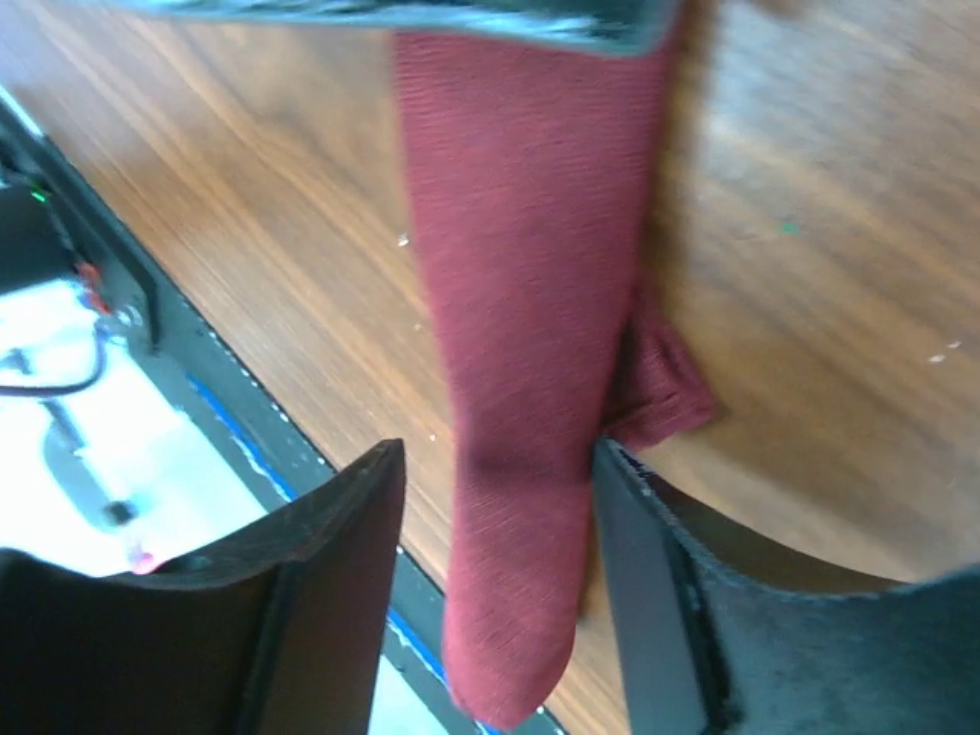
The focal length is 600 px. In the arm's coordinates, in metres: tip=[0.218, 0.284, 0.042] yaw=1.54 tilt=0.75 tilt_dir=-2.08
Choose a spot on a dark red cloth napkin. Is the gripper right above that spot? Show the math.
Dark red cloth napkin: pixel (532, 141)
Where the gripper would land: (520, 431)
Offset right in the picture: about -0.001 m
Offset up in the picture: about 0.070 m
Picture right, in the arm's axes = (cos(yaw), sin(yaw)) = (cos(1.54), sin(1.54)) = (0.031, 1.000)
Picture up, in the arm's axes = (-sin(yaw), cos(yaw)) = (-1.000, 0.031)
Move = offset right * picture right + offset up * picture up = -0.001 * (0.031, 1.000) + 0.070 * (-1.000, 0.031) = (-0.070, 0.001) m
New position = tip + move = (0.218, 0.284) + (-0.070, 0.001) = (0.148, 0.285) m
Length of the move = sqrt((-0.070)^2 + 0.001^2) = 0.070 m
Lined up (within 0.02 m)? 0.070 >= 0.02, so no
